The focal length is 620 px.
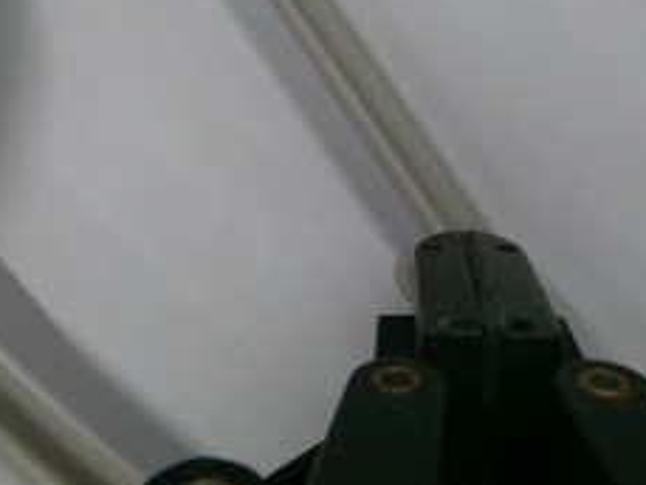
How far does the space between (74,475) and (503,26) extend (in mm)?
131

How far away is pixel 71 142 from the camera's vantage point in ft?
0.472

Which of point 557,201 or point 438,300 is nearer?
point 438,300

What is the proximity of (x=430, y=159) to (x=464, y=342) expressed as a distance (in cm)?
6.0

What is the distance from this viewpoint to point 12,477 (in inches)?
3.88

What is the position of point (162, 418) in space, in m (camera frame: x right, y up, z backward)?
(-0.026, -0.029, -0.107)

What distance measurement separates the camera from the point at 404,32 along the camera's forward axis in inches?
5.80

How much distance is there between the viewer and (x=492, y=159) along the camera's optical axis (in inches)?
5.43

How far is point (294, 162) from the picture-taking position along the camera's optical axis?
0.138 meters

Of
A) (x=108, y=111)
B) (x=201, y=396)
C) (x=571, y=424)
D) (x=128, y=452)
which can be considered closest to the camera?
(x=571, y=424)

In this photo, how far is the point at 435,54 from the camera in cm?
14.6

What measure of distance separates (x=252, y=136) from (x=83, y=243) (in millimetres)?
43

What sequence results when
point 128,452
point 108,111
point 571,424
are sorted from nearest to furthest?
point 571,424, point 128,452, point 108,111

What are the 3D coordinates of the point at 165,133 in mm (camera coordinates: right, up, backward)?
(-35, 25, -144)

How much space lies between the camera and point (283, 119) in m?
0.137

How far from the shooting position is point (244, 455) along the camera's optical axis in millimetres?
116

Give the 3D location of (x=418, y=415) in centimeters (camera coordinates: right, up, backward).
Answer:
(1.0, -1.9, -6.5)

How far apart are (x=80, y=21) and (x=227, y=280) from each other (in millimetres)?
72

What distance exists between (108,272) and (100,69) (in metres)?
0.051

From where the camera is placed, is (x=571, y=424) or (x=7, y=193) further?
(x=7, y=193)

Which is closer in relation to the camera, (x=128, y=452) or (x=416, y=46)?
(x=128, y=452)

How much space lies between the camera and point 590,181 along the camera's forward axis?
13.6cm

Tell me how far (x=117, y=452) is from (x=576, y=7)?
0.144 meters
